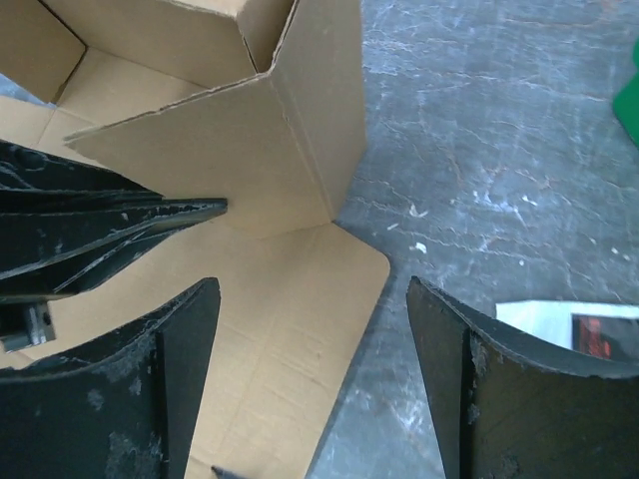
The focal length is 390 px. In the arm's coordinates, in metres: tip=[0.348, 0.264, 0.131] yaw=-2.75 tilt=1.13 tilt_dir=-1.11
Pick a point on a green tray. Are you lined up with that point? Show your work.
Green tray: at (622, 110)
Going straight down, the gripper lands at: (339, 307)
Gap right in the picture ≈ 0.185 m
Gap up in the picture ≈ 0.118 m
Picture right, in the arm's axes = (cos(yaw), sin(yaw)) = (cos(-2.75), sin(-2.75)) = (-0.924, -0.382)
Picture up, in the arm's axes = (-sin(yaw), cos(yaw)) = (0.382, -0.924)
Move = gap right * picture right + gap up * picture up = 0.185 * (-0.924, -0.382) + 0.118 * (0.382, -0.924) = (-0.126, -0.180) m
New position = tip + move = (0.348, 0.264) + (-0.126, -0.180) = (0.222, 0.084) m
Length of the move = sqrt((-0.126)^2 + (-0.180)^2) = 0.220 m
Lined up (within 0.02 m)? 0.220 >= 0.02, so no
